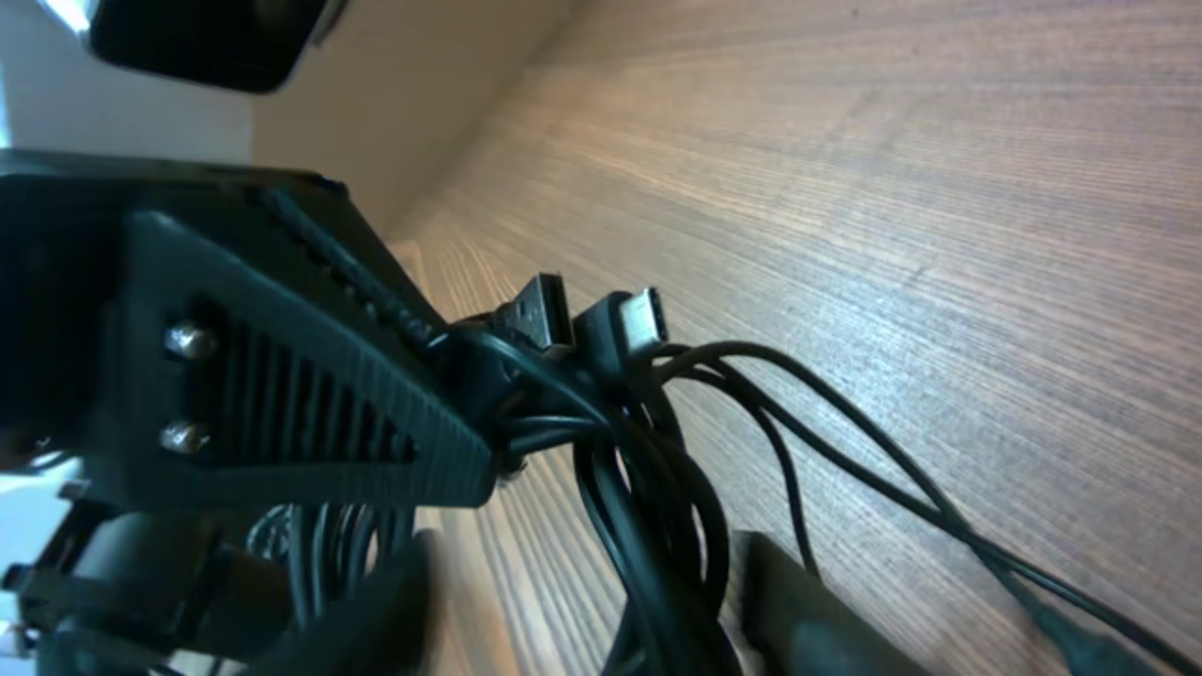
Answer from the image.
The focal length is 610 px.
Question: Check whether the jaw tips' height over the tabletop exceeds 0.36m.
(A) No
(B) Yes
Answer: (A) No

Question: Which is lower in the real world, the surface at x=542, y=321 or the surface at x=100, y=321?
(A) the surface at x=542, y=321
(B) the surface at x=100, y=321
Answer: (A) the surface at x=542, y=321

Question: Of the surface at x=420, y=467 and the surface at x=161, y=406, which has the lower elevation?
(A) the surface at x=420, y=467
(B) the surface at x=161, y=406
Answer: (A) the surface at x=420, y=467

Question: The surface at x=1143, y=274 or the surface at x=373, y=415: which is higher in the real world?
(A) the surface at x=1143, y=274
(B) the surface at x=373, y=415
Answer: (B) the surface at x=373, y=415

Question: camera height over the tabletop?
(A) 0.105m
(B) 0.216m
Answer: (B) 0.216m

